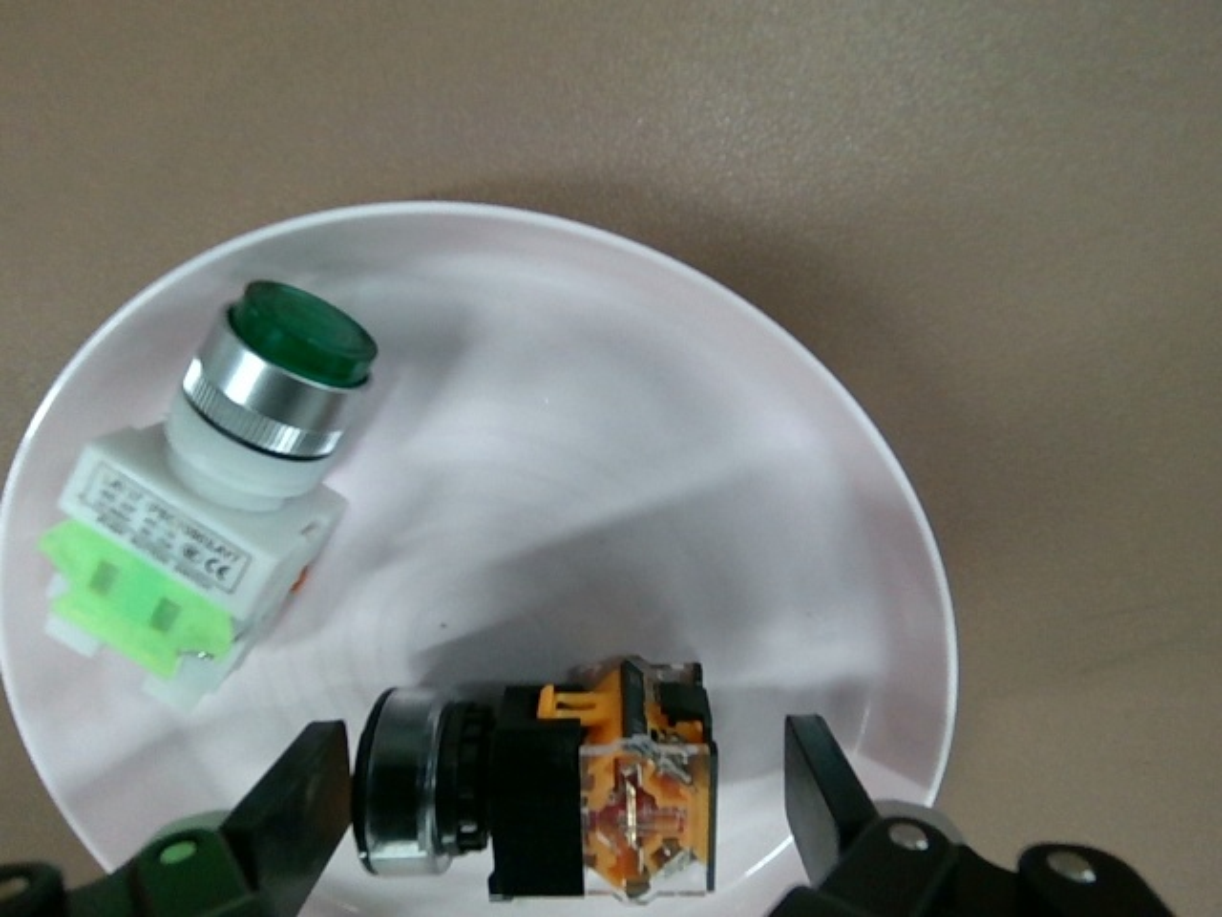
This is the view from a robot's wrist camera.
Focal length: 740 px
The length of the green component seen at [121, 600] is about 3 cm.
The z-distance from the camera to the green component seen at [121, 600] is 13 cm.
